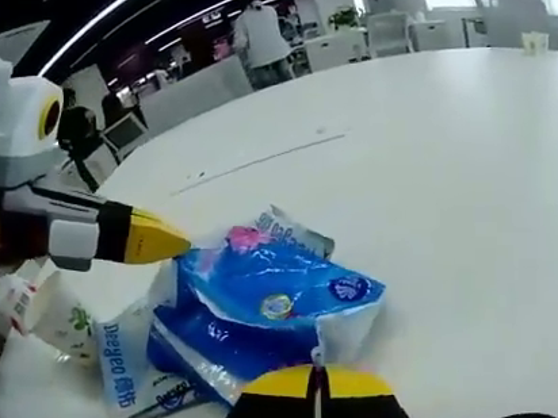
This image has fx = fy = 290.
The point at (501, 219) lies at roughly 174 millimetres from the camera.
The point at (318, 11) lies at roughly 3879 millimetres from the camera.
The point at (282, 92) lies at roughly 756 millimetres from the camera.
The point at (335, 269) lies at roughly 155 millimetres from the camera.
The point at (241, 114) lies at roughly 712 millimetres from the camera.
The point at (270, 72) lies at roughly 2716 millimetres from the camera.
